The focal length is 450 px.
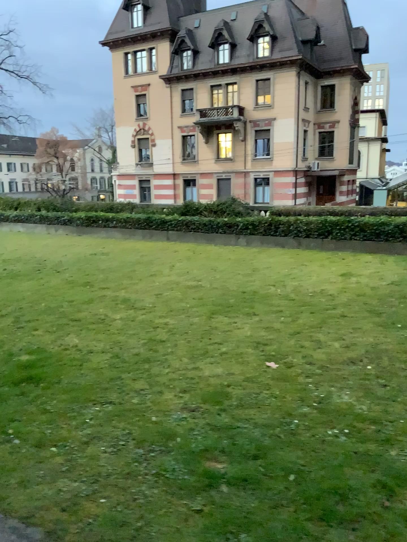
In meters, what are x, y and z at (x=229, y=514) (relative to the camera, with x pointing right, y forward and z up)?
(0.12, 2.07, -1.15)

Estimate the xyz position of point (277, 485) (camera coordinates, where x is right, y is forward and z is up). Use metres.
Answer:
(0.37, 2.25, -1.10)

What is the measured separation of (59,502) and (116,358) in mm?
1790

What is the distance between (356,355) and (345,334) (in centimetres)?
52

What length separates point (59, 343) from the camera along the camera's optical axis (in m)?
4.26

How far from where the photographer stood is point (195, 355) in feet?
13.0

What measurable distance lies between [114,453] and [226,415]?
762mm

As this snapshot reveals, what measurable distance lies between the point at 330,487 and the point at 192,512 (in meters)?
0.69

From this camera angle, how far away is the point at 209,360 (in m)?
3.85

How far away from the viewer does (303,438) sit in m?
2.66

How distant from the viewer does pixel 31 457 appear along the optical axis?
2.54 meters

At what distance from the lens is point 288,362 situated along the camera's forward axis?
374 cm

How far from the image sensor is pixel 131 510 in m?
2.11

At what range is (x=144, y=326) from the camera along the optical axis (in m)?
4.70

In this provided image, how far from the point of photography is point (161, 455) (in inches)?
100

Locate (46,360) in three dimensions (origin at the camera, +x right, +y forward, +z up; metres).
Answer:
(-1.34, 3.89, -0.82)
